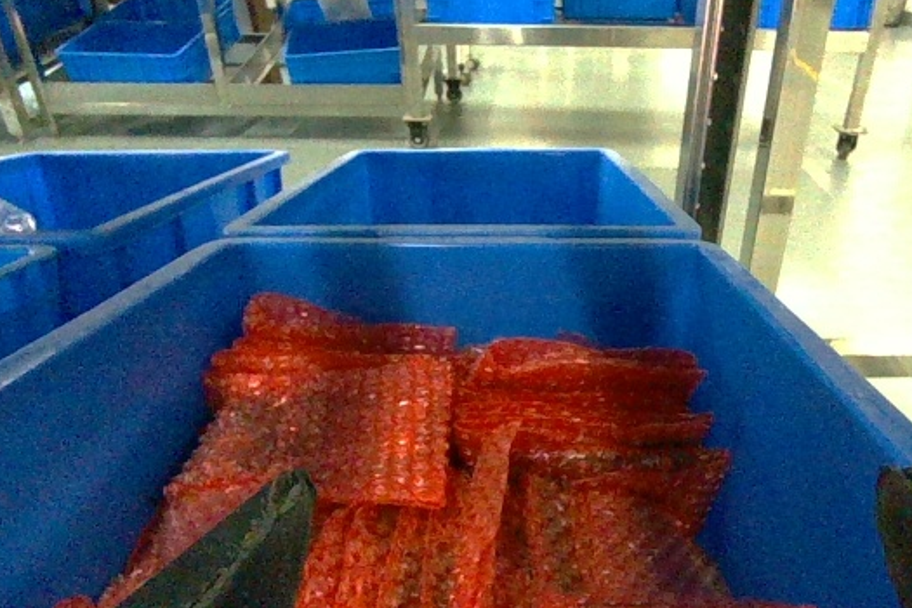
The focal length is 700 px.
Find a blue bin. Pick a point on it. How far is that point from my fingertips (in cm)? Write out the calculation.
Where the fingertips would meet: pixel (589, 500), depth ≈ 10.1 cm
Blue bin: pixel (417, 195), depth ≈ 93.7 cm
Ahead = object depth − fingertip depth = 93.7 − 10.1 = 83.6 cm
Right of the fingertips ≈ -15.6 cm
Down from the fingertips ≈ -22.1 cm
Straight-line distance = √(ahead² + right² + down²) = √(83.6² + (-15.6)² + (-22.1)²) = 87.9 cm
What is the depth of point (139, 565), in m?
0.321
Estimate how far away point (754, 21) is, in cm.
68.1
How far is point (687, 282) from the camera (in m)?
0.487
